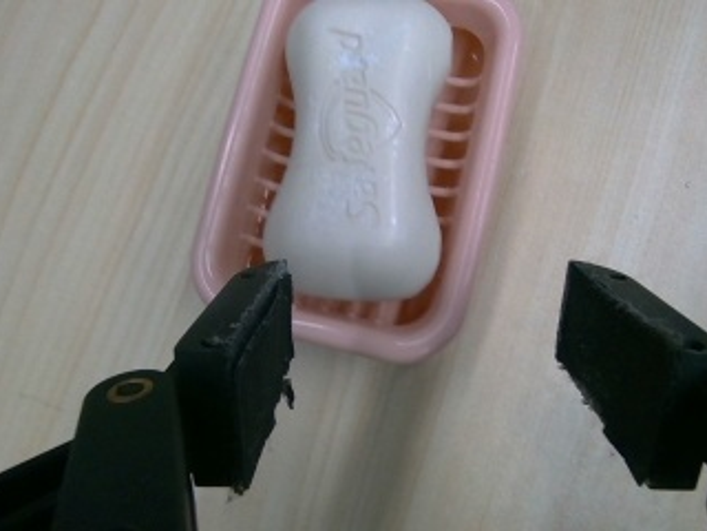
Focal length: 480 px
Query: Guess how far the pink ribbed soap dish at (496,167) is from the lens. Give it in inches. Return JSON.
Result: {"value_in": 5.5}
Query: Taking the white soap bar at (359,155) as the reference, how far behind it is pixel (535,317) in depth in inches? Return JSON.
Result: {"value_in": 1.4}
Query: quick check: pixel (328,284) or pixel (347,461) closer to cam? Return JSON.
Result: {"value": "pixel (328,284)"}
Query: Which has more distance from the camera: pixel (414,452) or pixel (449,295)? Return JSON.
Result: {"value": "pixel (414,452)"}
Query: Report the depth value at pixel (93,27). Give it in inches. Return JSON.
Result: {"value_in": 7.9}
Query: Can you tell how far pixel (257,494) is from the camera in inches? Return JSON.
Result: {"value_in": 6.6}
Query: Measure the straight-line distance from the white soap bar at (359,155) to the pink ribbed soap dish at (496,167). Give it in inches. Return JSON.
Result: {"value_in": 1.7}
